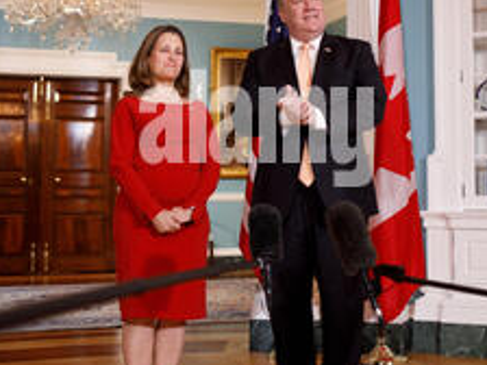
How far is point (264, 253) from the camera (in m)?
1.941
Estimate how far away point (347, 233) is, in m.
1.911
